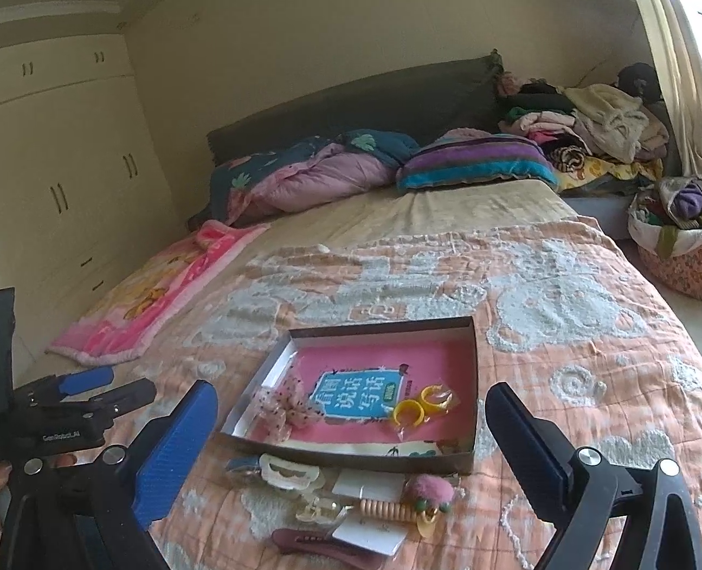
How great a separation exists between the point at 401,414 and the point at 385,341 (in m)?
0.148

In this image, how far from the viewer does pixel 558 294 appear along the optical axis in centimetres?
48.2

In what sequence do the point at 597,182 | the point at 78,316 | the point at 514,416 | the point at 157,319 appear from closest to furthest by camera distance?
the point at 514,416 < the point at 157,319 < the point at 597,182 < the point at 78,316

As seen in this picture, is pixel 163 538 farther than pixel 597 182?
No

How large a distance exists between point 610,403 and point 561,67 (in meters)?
2.250

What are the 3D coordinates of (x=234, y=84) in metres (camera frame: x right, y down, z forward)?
(-0.909, -1.578, 2.151)

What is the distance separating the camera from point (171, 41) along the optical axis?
6.601 ft

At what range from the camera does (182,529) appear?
281mm

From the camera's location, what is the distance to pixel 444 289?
0.594 m

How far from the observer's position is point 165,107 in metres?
2.313

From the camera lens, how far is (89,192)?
6.207 feet

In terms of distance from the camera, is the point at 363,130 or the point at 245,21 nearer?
the point at 363,130

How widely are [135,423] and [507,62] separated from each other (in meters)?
2.484

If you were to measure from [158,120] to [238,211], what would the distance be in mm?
1934

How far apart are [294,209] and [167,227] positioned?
1.856 meters

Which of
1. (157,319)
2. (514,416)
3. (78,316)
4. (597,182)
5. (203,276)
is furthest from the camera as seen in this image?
(78,316)

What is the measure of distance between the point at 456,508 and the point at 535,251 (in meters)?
0.554

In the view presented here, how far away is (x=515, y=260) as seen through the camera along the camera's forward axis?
0.621m

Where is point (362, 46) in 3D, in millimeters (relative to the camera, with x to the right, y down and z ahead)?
(77, -1639, 1862)

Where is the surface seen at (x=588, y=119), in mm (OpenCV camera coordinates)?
(1181, -834, 1188)

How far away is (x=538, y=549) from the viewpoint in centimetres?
18.4

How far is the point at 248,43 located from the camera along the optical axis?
1.976m

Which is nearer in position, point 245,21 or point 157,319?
point 157,319
